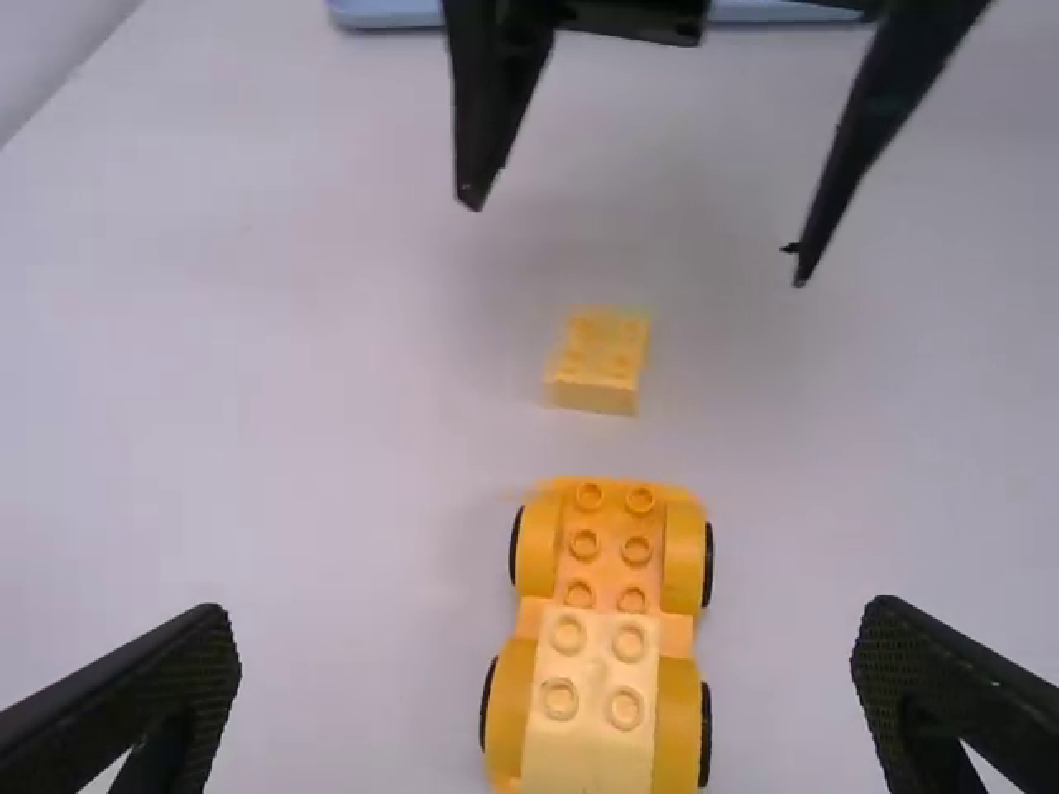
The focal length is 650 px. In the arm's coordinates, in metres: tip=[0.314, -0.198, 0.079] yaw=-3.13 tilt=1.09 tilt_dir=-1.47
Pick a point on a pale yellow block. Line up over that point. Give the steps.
Pale yellow block: at (591, 715)
Spot straight below the gripper: (600, 729)
Gap right in the image ≈ -0.002 m
Gap up in the image ≈ 0.004 m
Image right, in the arm's axes = (cos(yaw), sin(yaw)) = (cos(-3.13), sin(-3.13)) = (-1.000, -0.012)
Image up, in the arm's axes = (-sin(yaw), cos(yaw)) = (0.012, -1.000)
Move = gap right × image right + gap up × image up = -0.002 × (-1.000, -0.012) + 0.004 × (0.012, -1.000) = (0.002, -0.004) m
New position = tip + move = (0.314, -0.198) + (0.002, -0.004) = (0.316, -0.202) m
Length of the move = √(0.002² + (-0.004)²) = 0.004 m
Lined up before the move (within 0.02 m)? 0.004 < 0.02, so yes
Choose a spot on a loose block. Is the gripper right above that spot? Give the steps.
Loose block: at (598, 359)
Spot straight below the gripper: (600, 729)
Gap right in the image ≈ 0.005 m
Gap up in the image ≈ 0.133 m
Image right, in the arm's axes = (cos(yaw), sin(yaw)) = (cos(-3.13), sin(-3.13)) = (-1.000, -0.012)
Image up, in the arm's axes = (-sin(yaw), cos(yaw)) = (0.012, -1.000)
Move = gap right × image right + gap up × image up = 0.005 × (-1.000, -0.012) + 0.133 × (0.012, -1.000) = (-0.003, -0.133) m
New position = tip + move = (0.314, -0.198) + (-0.003, -0.133) = (0.311, -0.331) m
Length of the move = √((-0.003)² + (-0.133)²) = 0.133 m
Lined up (within 0.02 m)? 0.133 ≥ 0.02, so no
